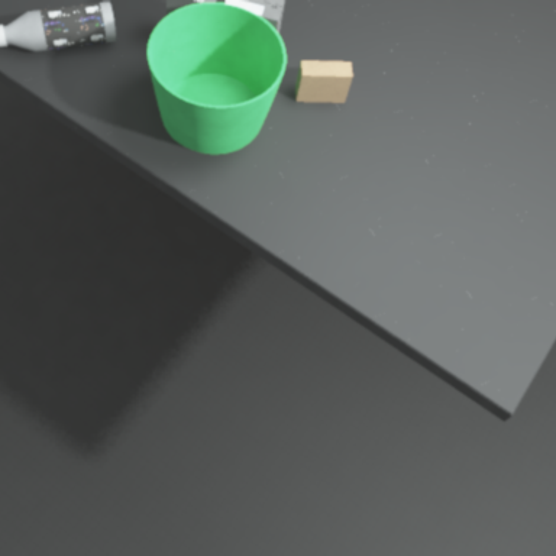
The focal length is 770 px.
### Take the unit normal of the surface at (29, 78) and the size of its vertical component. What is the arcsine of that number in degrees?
89 degrees

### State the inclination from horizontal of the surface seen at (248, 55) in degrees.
81 degrees

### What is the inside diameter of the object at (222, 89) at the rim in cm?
18.5cm

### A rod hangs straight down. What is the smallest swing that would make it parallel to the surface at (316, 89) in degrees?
0 degrees

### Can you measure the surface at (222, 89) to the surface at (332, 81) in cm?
17.0cm

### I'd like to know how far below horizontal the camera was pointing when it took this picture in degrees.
62 degrees

